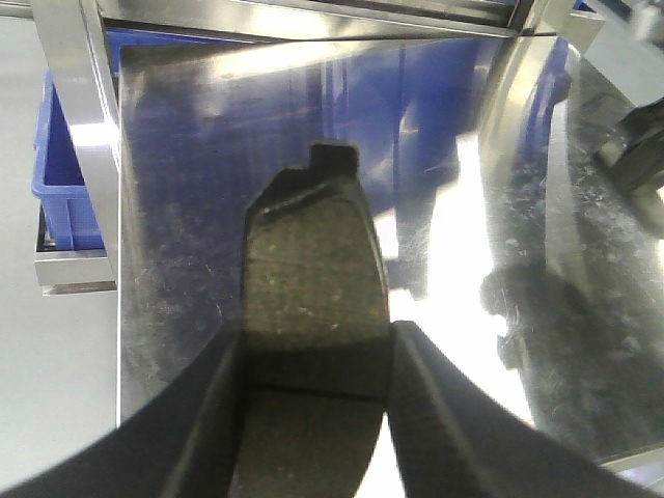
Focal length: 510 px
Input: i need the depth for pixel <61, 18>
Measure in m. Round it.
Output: 0.55 meters
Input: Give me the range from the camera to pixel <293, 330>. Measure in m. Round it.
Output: 0.11 meters
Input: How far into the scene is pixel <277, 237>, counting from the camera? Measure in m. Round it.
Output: 0.11 meters
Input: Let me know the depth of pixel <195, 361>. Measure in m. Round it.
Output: 0.10 meters
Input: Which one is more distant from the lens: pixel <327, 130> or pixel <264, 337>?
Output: Pixel <327, 130>
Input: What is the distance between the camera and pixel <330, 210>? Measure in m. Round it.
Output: 0.11 meters
